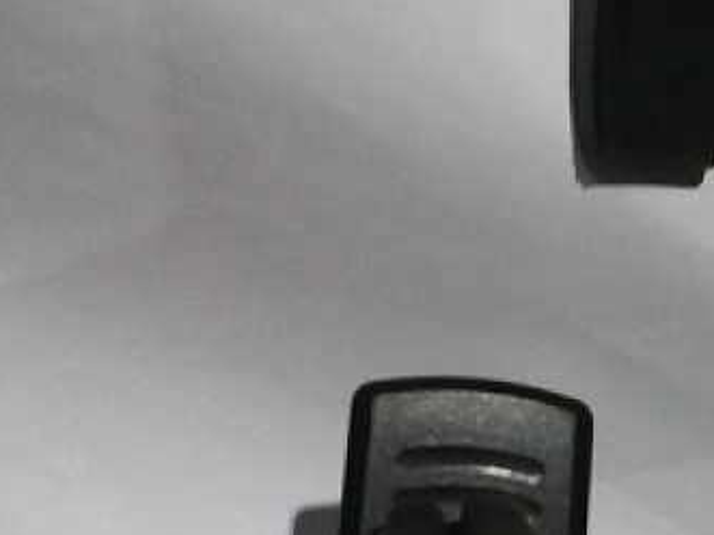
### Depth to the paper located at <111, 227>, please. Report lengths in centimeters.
22.8 cm

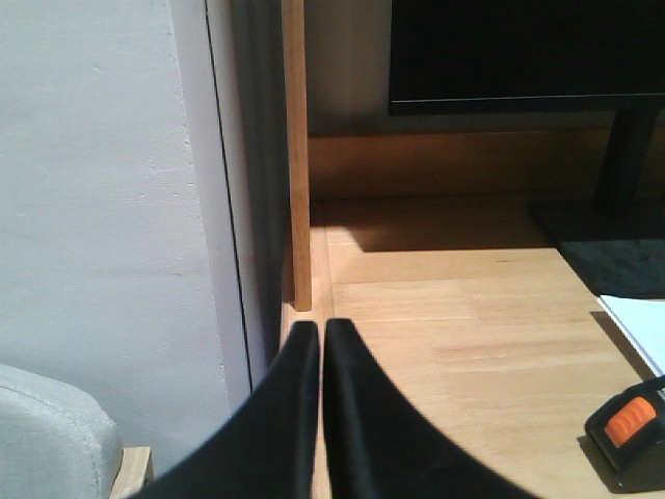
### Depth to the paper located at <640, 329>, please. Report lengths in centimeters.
38.2 cm

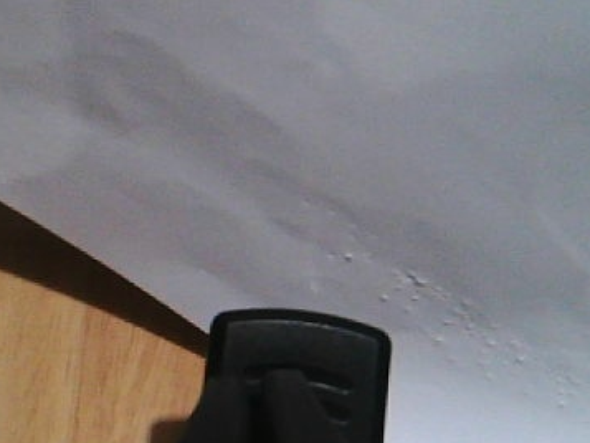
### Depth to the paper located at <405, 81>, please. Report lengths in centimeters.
20.6 cm

